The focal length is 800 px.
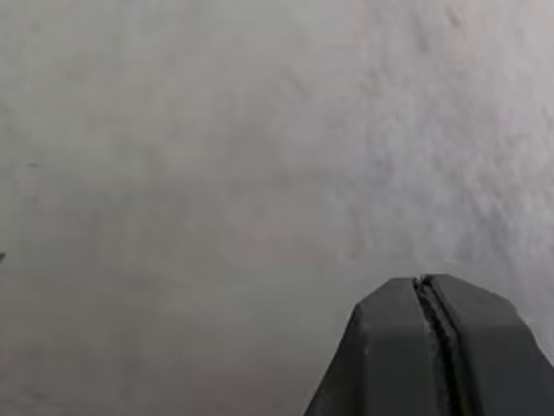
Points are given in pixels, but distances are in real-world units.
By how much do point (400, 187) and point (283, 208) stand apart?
45mm

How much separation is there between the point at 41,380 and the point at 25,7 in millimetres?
50

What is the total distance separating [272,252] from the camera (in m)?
0.137

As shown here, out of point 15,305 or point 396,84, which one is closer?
point 15,305

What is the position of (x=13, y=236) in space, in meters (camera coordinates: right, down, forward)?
(-0.032, 0.004, 0.099)

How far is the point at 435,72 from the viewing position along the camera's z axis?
0.205 meters

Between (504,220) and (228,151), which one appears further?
(504,220)

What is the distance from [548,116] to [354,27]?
110 millimetres

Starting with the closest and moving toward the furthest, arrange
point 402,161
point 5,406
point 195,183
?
point 5,406
point 195,183
point 402,161

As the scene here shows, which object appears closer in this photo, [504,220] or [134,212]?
[134,212]

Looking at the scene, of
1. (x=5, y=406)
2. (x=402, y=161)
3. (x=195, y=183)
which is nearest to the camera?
(x=5, y=406)

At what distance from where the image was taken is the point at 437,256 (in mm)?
185

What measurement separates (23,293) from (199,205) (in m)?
0.035

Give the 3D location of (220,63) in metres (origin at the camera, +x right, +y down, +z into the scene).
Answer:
(-0.010, -0.025, 0.140)

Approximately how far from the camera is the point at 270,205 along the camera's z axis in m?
0.140

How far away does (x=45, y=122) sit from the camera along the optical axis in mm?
108

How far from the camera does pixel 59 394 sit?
0.098 m

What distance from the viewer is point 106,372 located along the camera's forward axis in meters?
0.103

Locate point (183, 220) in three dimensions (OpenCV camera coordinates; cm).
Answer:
(-1.4, 0.2, 12.2)

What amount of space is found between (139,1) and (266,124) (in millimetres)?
32

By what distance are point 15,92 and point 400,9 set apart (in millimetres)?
119

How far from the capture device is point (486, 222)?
20.9cm

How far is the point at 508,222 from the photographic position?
0.719 feet
